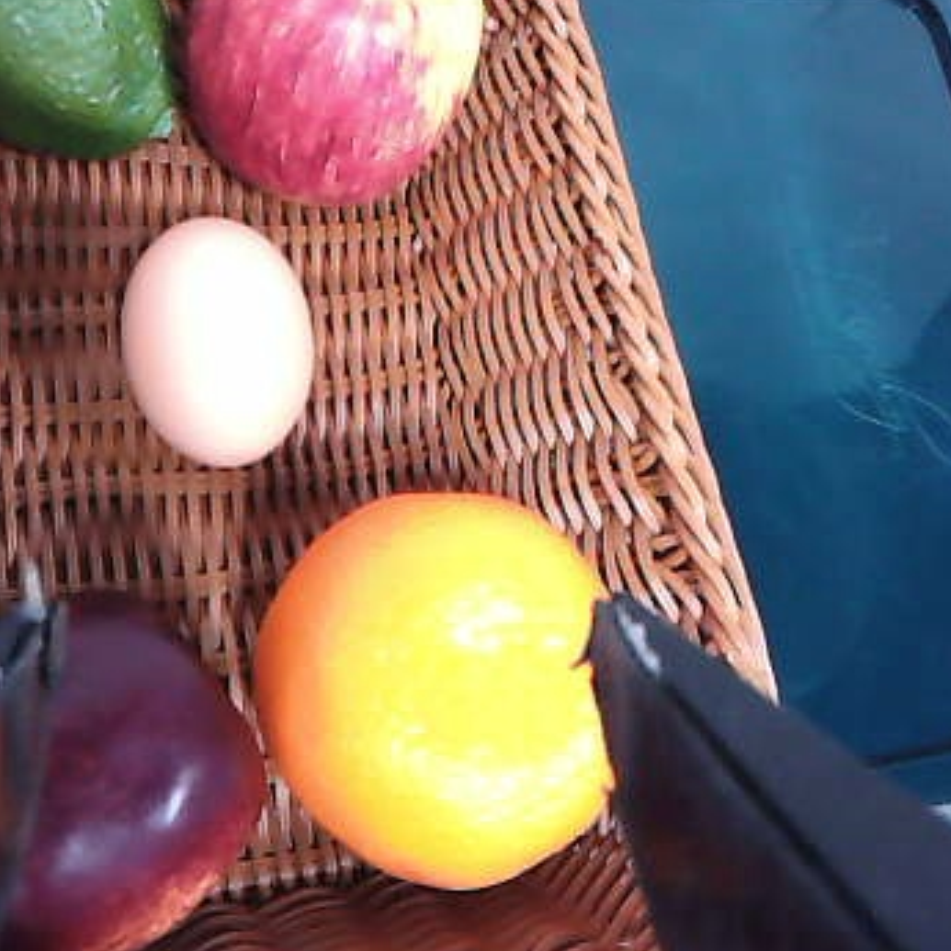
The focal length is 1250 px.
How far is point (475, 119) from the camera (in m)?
0.334
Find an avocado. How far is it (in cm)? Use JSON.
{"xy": [15, 4], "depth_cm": 27.7}
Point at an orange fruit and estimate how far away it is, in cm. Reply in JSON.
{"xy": [434, 687], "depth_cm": 23.7}
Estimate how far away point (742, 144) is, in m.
0.400
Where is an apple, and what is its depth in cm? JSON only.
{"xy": [332, 37], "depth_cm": 27.6}
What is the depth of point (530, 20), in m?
0.320
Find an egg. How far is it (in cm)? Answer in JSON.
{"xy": [216, 340], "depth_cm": 27.3}
